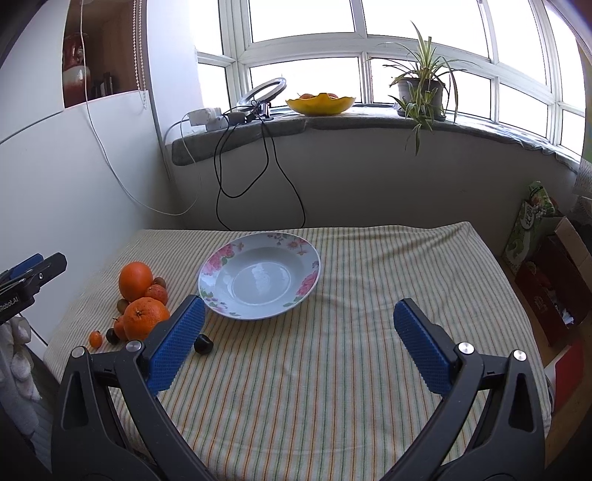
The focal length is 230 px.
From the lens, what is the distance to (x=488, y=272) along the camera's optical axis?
0.26 m

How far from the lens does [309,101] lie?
1.610ft

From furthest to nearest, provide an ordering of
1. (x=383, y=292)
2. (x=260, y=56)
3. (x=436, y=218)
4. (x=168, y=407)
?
(x=260, y=56) > (x=436, y=218) > (x=383, y=292) > (x=168, y=407)

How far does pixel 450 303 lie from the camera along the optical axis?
248mm

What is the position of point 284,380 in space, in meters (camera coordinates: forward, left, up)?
(0.202, 0.014, -0.152)

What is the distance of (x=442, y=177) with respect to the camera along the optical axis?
0.51m

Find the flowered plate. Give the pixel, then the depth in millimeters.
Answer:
(259, 281), 329 millimeters

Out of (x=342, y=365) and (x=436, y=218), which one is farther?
(x=436, y=218)

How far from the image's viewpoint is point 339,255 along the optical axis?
14.41 inches

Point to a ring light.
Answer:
[263,91]

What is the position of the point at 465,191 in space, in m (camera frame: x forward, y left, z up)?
(0.520, -0.484, 0.123)

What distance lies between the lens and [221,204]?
0.66 metres

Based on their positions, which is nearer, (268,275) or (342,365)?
(342,365)

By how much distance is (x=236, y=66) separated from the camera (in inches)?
39.97

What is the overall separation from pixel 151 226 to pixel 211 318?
45.9cm

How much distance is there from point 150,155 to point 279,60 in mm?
928

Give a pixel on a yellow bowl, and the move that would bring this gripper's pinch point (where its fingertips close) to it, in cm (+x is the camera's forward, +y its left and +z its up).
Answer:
(320, 104), offset (36.2, -5.4, 35.3)

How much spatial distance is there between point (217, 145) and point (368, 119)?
15.52 inches

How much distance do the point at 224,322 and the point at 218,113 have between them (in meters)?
0.57

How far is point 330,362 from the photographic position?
215mm

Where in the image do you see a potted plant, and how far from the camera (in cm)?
(422,89), 37.4 cm
